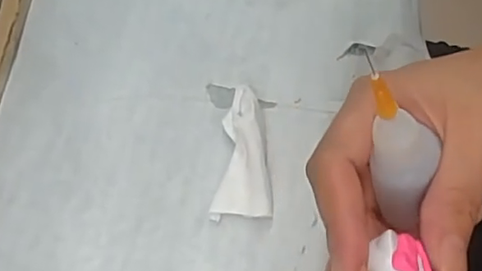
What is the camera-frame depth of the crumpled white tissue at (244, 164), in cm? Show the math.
Edge pixels: (239, 85), (245, 218)
Actual size across the view ~ 6.8 cm
Apparent size = sqrt((245 - 239)**2 + (218 - 85)**2) = 133 px
Focal length ~ 550 px
Depth = focal length * actual size / apparent size = 550 * 6.8 / 133 = 28.1 cm
